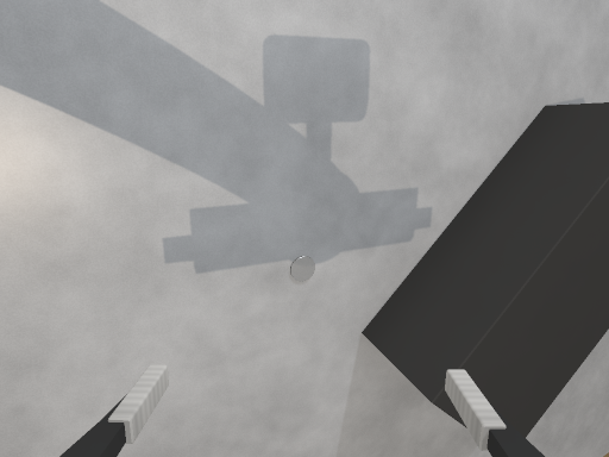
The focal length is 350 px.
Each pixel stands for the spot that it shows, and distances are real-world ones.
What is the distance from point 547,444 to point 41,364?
56.9cm

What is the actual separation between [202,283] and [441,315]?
0.532 feet

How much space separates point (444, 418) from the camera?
0.357 m

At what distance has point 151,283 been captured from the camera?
21.1cm

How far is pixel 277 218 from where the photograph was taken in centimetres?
23.1

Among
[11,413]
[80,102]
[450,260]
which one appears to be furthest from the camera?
[450,260]

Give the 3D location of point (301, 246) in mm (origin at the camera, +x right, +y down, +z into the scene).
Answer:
(-2, 13, 243)

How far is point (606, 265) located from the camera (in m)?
0.246

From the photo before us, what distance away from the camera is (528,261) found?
22.4 centimetres

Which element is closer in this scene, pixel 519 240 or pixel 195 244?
pixel 195 244

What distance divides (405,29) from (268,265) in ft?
0.590

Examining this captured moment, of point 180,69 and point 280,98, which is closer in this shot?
point 180,69

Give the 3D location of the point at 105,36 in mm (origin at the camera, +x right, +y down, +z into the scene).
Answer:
(-97, -93, 171)

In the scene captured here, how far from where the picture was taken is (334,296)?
265mm

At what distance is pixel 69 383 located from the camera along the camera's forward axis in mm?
208

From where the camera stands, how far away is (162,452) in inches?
9.58

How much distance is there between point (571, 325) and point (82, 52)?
0.342m
